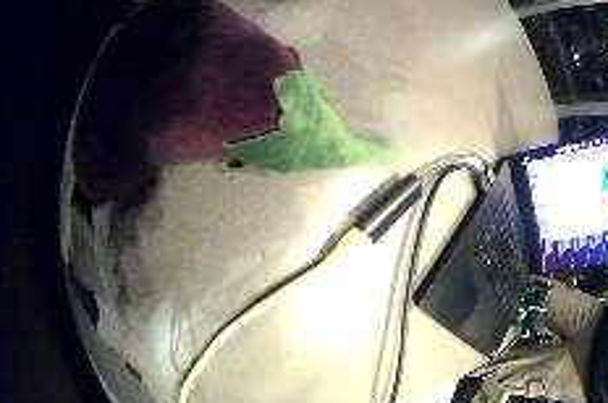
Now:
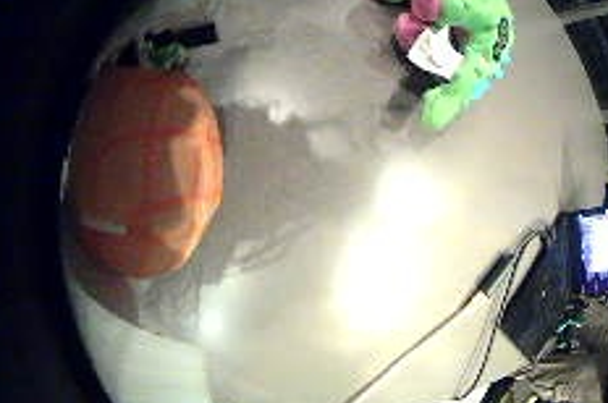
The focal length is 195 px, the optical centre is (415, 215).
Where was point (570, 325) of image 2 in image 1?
[533, 311]
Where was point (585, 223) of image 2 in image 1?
[534, 169]
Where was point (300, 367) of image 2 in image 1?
out of view
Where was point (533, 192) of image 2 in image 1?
[450, 109]
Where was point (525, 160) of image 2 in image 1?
[432, 66]
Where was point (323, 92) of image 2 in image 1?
out of view
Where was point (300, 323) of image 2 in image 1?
out of view
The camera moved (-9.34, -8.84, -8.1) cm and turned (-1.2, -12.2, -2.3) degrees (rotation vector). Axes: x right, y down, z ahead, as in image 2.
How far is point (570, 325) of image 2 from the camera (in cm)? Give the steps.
Same point in image 1: (533, 311)
Lens distortion: too large to triangulate
Depth ≈ 47.0 cm
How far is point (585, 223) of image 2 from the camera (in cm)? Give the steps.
Same point in image 1: (534, 169)
Lens distortion: too large to triangulate
Depth ≈ 31.2 cm
